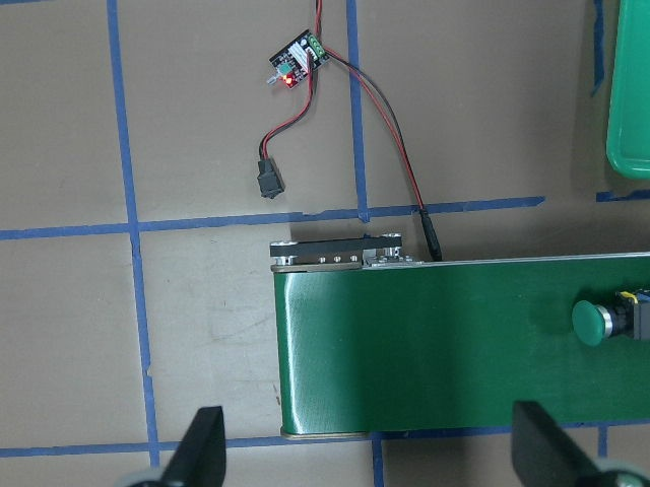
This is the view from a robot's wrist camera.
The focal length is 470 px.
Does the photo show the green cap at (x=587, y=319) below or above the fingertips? In the photo, the green cap at (x=587, y=319) is above the fingertips.
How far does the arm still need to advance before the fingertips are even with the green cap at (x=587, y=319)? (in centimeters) 24.5 centimeters along the approach axis.
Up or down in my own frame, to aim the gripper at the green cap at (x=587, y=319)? It's down.
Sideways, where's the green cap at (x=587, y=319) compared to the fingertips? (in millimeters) That's 210 millimeters to the right.
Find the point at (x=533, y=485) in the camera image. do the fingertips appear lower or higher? The fingertips are higher in the camera image.
